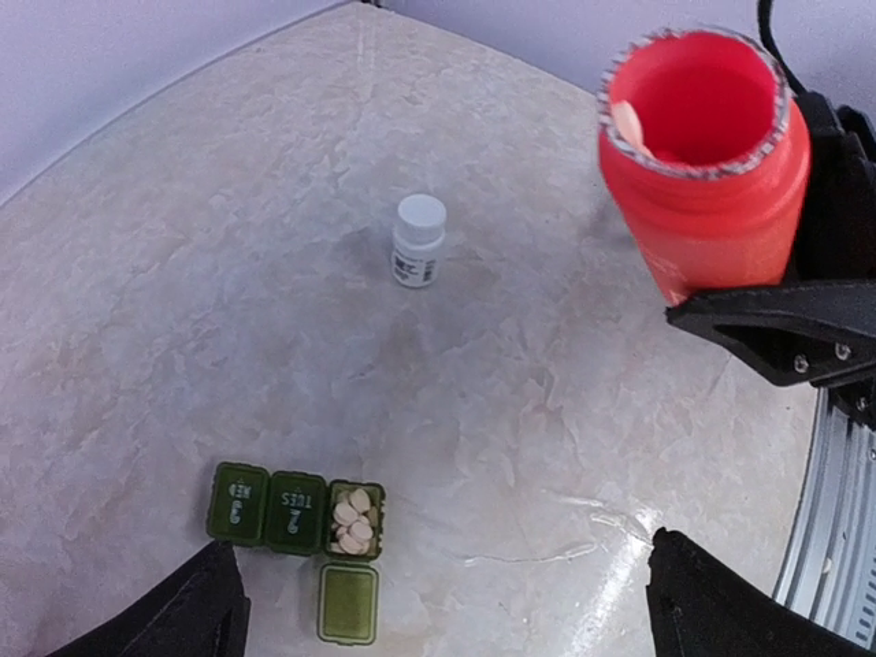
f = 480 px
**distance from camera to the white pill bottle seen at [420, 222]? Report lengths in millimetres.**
281

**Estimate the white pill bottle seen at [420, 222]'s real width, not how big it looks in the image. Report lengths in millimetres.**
31

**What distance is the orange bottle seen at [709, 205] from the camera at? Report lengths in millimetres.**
86

